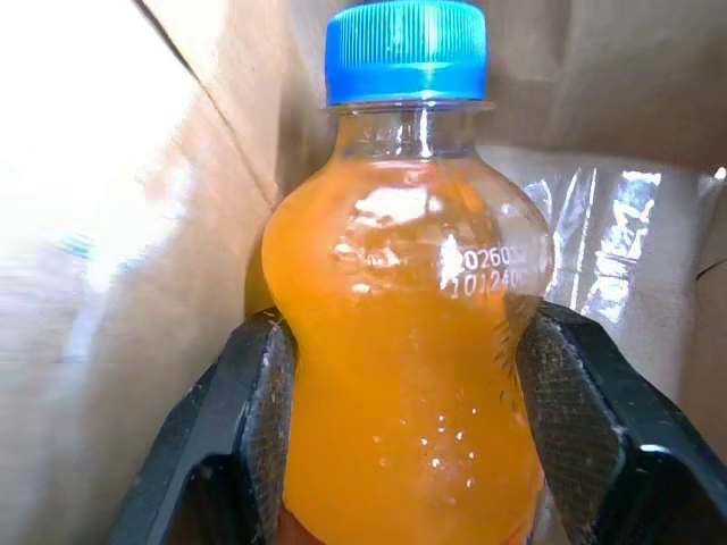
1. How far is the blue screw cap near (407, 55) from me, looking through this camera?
It's roughly 7.9 centimetres from the lens.
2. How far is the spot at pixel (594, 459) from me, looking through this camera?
It's roughly 6.6 centimetres from the lens.
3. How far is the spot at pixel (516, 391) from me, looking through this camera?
It's roughly 9.2 centimetres from the lens.
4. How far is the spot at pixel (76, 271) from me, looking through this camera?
It's roughly 6.5 centimetres from the lens.
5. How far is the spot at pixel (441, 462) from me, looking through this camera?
It's roughly 9.3 centimetres from the lens.
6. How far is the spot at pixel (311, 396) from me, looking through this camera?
It's roughly 9.3 centimetres from the lens.
